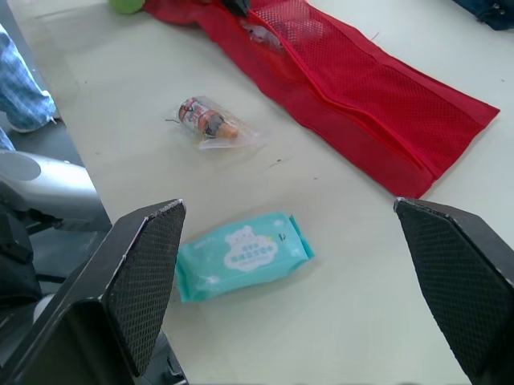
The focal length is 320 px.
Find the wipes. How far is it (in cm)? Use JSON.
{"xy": [238, 253], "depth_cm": 23.6}
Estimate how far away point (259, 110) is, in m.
0.344
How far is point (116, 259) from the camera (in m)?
0.062
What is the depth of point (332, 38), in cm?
41.7
